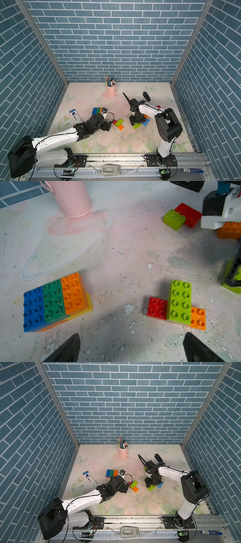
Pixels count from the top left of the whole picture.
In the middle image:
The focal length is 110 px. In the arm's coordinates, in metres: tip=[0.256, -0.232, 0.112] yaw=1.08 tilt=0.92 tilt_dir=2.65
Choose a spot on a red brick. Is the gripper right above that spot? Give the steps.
Red brick: pixel (188, 214)
Where the gripper would land: (132, 331)
Gap right in the picture ≈ 0.143 m
Gap up in the picture ≈ 0.243 m
Picture right, in the arm's axes = (cos(yaw), sin(yaw)) = (cos(1.08), sin(1.08)) = (0.471, 0.882)
Picture up, in the arm's axes = (-sin(yaw), cos(yaw)) = (-0.882, 0.471)
Move = gap right × picture right + gap up × picture up = 0.143 × (0.471, 0.882) + 0.243 × (-0.882, 0.471) = (-0.147, 0.241) m
Goal = tip + move = (0.256, -0.232) + (-0.147, 0.241) = (0.109, 0.009) m
Distance to move = √((-0.147)² + 0.241²) = 0.282 m
Lined up (within 0.02 m)? 0.282 ≥ 0.02, so no
